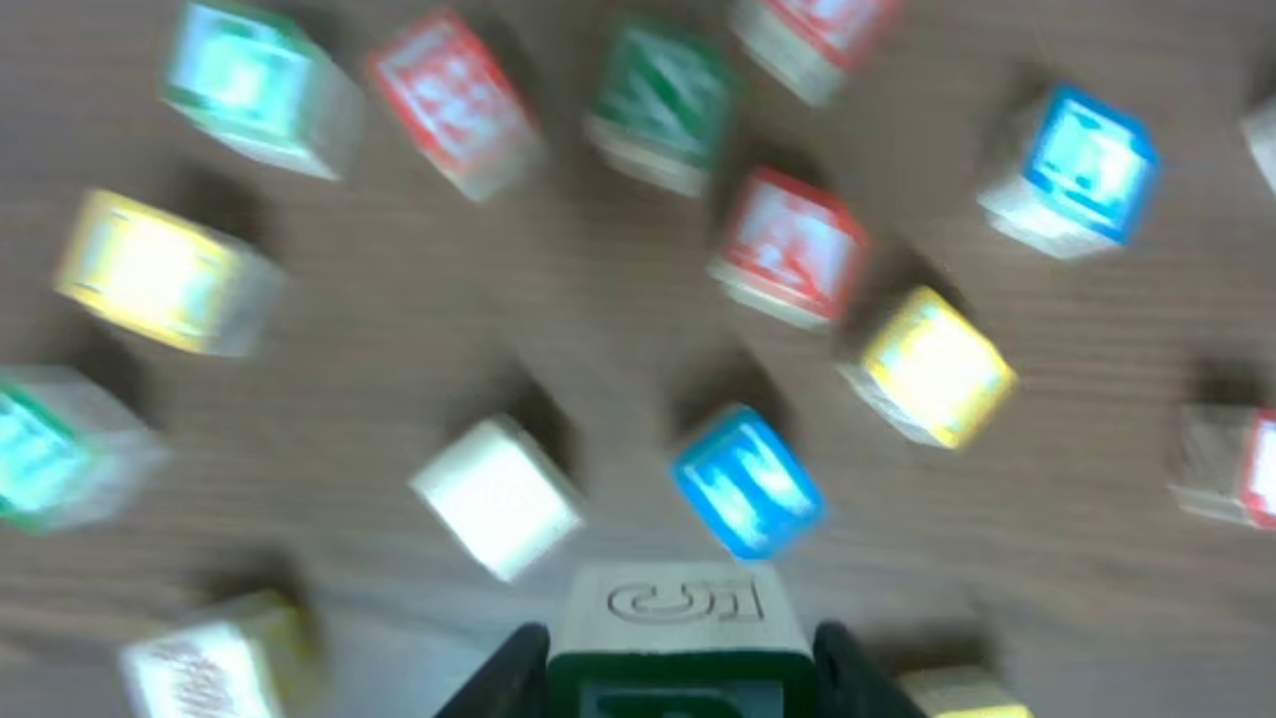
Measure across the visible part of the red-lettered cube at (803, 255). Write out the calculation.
Real size: about 3.7 cm
Edges: (733, 226), (854, 277)
Size in pixels = sqrt((854 - 733)^2 + (277 - 226)^2) = 131 px
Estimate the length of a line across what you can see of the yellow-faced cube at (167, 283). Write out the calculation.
Real size: about 3.2 cm
Edges: (148, 334), (191, 222)
Size in pixels = sqrt((191 - 148)^2 + (334 - 222)^2) = 120 px
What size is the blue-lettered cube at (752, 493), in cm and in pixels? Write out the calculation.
Real size: about 4.0 cm
Edges: (702, 429), (790, 542)
Size in pixels = sqrt((790 - 702)^2 + (542 - 429)^2) = 143 px
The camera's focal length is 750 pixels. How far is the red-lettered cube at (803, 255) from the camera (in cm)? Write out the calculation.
Distance = focal length * real size / size in pixels = 750 * 3.7 / 131 = 21.2 cm
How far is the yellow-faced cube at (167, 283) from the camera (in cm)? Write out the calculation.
Distance = focal length * real size / size in pixels = 750 * 3.2 / 120 = 20.0 cm
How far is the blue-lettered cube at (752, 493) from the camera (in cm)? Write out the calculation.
Distance = focal length * real size / size in pixels = 750 * 4.0 / 143 = 21.0 cm
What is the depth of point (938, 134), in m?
0.24
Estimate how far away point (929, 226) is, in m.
0.24
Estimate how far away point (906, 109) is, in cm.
24.1
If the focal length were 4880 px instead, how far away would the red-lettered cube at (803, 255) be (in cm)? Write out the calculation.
Distance = focal length * real size / size in pixels = 4880 * 3.7 / 131 = 137.8 cm
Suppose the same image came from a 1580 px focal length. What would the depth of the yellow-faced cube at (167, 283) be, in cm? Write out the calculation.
Distance = focal length * real size / size in pixels = 1580 * 3.2 / 120 = 42.1 cm
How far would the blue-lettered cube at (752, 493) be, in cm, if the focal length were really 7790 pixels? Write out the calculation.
Distance = focal length * real size / size in pixels = 7790 * 4.0 / 143 = 217.9 cm
